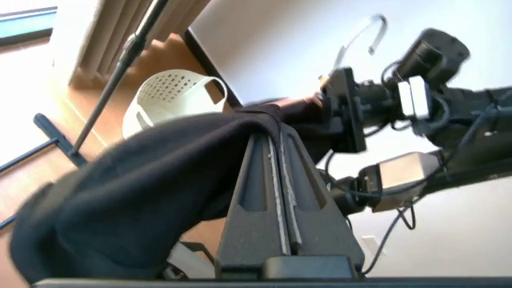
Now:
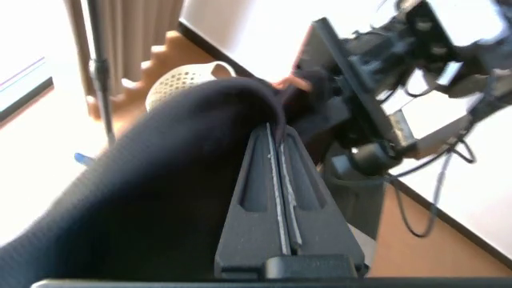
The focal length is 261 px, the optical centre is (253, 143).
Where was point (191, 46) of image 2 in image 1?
[189, 54]
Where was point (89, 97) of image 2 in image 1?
[78, 67]
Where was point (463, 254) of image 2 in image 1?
out of view
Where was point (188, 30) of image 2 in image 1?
[191, 40]
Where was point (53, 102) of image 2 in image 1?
[33, 56]
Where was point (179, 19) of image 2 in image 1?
[188, 27]
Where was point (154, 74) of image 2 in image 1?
[147, 67]
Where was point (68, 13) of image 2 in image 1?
out of view
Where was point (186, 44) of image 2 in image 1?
[185, 51]
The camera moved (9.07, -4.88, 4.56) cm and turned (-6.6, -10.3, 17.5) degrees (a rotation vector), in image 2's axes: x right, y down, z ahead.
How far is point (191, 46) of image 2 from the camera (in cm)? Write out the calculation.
In image 1: (189, 54)
Lens distortion: small
Without the rotation = (189, 54) rotated by (6.6, 10.3, -17.5) degrees = (207, 40)
Shift in x = 207 - 191 = 16 px
Pixels from centre = 207 - 253 = -46 px
Depth = (focal length * move right - pixels from centre * move ahead) / shift = (261 * 9.07 - (-46) * 4.56) / 16 = (2367.27 - (-209.76)) / 16 = 2577.03 / 16 = 161.1 cm
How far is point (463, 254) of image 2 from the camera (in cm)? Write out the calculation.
In image 1: out of view, so can't triangulate
Depth by eye ~ 185.1 cm
